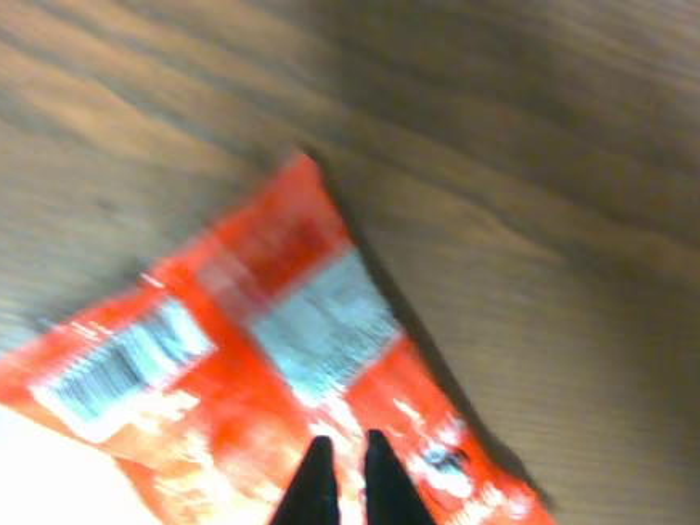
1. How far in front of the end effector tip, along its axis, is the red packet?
around 5.0 cm
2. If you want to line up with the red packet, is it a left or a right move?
left
